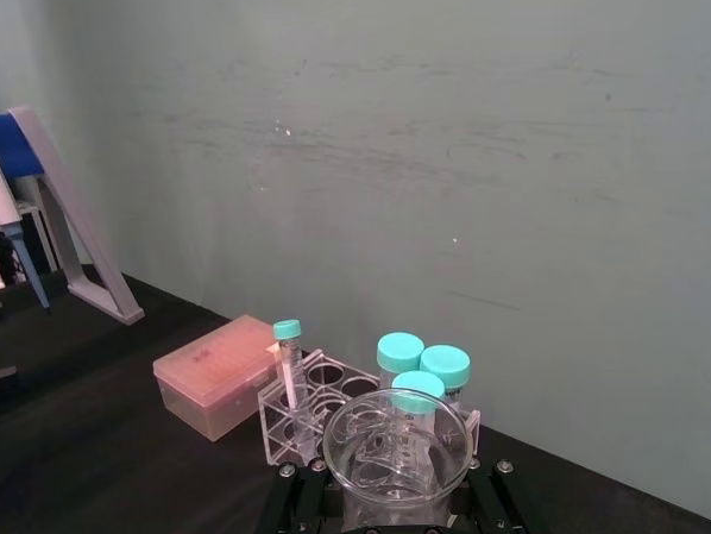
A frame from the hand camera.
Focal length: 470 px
(1) How far does the camera sit from the spot at (665,451)? Tell me briefly.
Solution: It's 623 millimetres away.
(2) Of the spot at (48,25) and the spot at (0,509), which has the smaller depth? Tell me briefly.
Solution: Should be the spot at (0,509).
(3) How far off is the spot at (127,511) from whoever took this picture? Tell me briefly.
Solution: I'd estimate 363 millimetres.
(4) Tell me the distance between the camera and the spot at (454,77). Tell me briefly.
Solution: Approximately 609 millimetres.
(5) Could you tell me how far apart the spot at (127,272) and the spot at (48,25) really are? Tell me briefly.
Solution: Estimated: 674 millimetres.
(6) If you measured from the camera, would the spot at (318,152) or the spot at (127,272) be closer? Tell me briefly.
Solution: the spot at (318,152)
